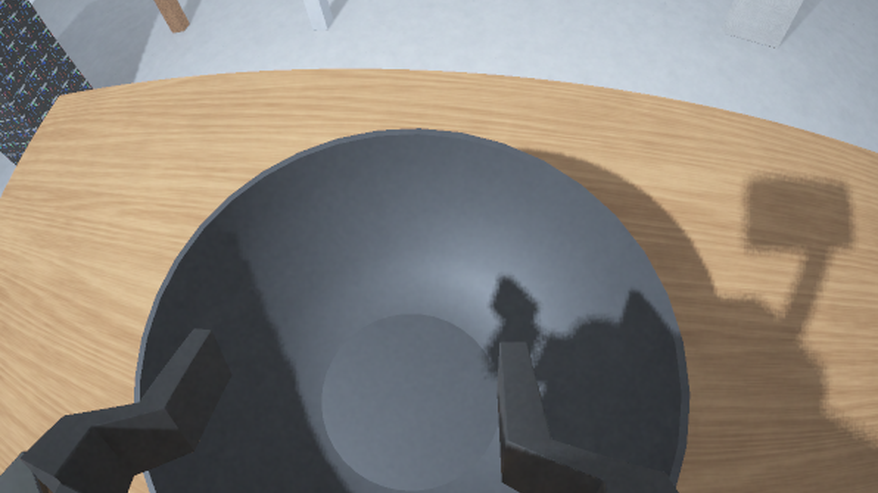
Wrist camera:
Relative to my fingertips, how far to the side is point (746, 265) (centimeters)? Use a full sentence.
For the fingers to line up with point (746, 265), the hand should shift 16.9 centimeters right.
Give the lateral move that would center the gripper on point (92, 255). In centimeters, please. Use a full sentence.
Seen from the wrist camera, point (92, 255) is offset from the fingertips by 22.2 centimeters left.
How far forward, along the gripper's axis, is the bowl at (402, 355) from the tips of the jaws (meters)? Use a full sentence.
Looking down the gripper's axis, the fingertips are behind the bowl at (402, 355) by 0.070 meters.
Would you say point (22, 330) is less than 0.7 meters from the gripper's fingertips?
yes
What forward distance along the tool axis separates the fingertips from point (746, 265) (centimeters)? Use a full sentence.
To be level with point (746, 265), the gripper must still advance 10.4 centimeters.
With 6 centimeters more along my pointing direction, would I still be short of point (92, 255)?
yes
